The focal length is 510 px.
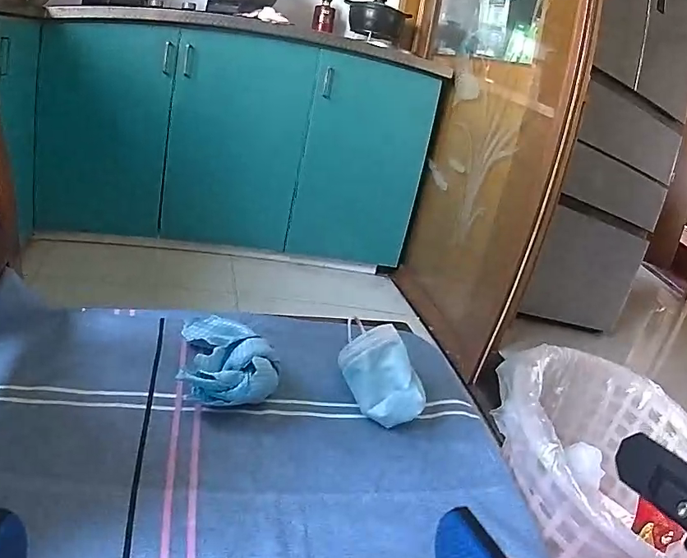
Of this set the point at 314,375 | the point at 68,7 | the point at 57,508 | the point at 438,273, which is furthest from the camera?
the point at 438,273

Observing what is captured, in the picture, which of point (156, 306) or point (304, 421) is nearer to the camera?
point (304, 421)

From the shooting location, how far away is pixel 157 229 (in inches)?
61.36

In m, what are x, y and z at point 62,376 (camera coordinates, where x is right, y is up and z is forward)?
(-0.205, -0.068, 0.324)

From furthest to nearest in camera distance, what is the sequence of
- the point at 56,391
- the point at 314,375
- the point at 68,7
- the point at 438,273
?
the point at 438,273
the point at 68,7
the point at 314,375
the point at 56,391

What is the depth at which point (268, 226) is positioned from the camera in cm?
165.8

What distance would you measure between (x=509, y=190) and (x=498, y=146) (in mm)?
149

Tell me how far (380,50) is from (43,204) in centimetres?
117.7

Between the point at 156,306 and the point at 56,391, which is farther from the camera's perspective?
the point at 156,306

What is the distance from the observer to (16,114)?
1104mm

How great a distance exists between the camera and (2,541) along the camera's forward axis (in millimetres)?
73

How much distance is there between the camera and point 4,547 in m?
0.073

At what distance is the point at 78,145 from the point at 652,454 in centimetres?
159.0

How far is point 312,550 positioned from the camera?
24.8 cm

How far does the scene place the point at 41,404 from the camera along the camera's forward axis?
0.293 m

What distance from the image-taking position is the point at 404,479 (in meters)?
0.318

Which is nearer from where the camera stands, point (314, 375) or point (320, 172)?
point (314, 375)

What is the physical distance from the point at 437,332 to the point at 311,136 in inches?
28.24

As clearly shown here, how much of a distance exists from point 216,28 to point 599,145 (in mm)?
1319

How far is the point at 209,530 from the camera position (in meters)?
0.243

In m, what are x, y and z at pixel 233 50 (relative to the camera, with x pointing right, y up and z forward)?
(-0.288, 0.696, 1.386)

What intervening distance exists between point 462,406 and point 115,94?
1.374 meters

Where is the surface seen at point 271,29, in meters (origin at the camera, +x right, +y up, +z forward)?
(-0.172, 0.752, 1.376)
